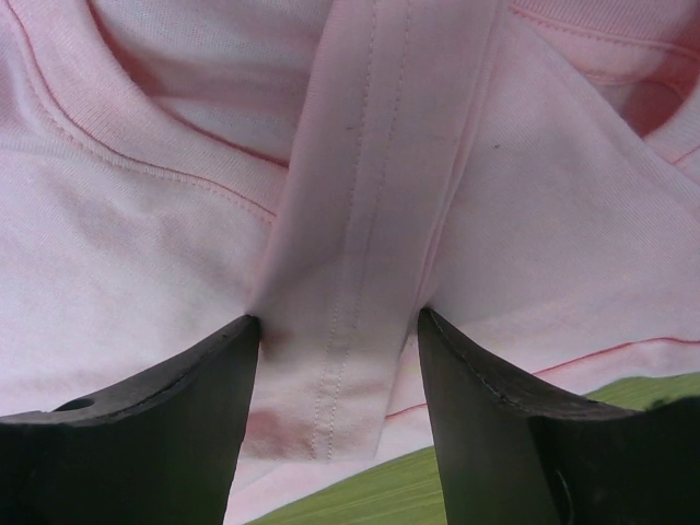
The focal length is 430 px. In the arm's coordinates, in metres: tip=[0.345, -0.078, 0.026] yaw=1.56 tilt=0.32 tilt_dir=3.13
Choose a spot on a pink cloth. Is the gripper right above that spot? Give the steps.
Pink cloth: pixel (324, 168)
Going straight down, the gripper lands at: (337, 321)
Error right in the image ≈ -0.001 m
Error up in the image ≈ 0.057 m
Image right, in the arm's axes = (cos(yaw), sin(yaw)) = (cos(1.56), sin(1.56)) = (0.011, 1.000)
Image up, in the arm's axes = (-sin(yaw), cos(yaw)) = (-1.000, 0.011)
Move = error right × image right + error up × image up = -0.001 × (0.011, 1.000) + 0.057 × (-1.000, 0.011) = (-0.057, 0.000) m
Goal = tip + move = (0.345, -0.078) + (-0.057, 0.000) = (0.288, -0.078) m
Distance to move = √((-0.057)² + 0.000²) = 0.057 m
Lined up (within 0.02 m)? 0.057 ≥ 0.02, so no
